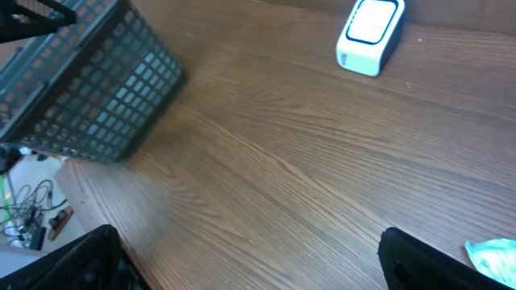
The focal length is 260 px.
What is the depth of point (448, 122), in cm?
42.0
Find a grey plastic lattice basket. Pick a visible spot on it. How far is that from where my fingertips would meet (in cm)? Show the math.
Where the fingertips would meet: pixel (255, 239), depth ~ 9.5 cm
Grey plastic lattice basket: pixel (90, 77), depth ~ 55.2 cm
Ahead = object depth - fingertip depth = 55.2 - 9.5 = 45.7 cm
Right of the fingertips ~ -35.1 cm
Down from the fingertips ~ -17.5 cm
Straight-line distance = sqrt(ahead**2 + right**2 + down**2) = sqrt(45.7**2 + (-35.1)**2 + (-17.5)**2) = 60.2 cm
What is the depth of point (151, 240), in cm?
58.2
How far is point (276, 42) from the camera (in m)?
0.670
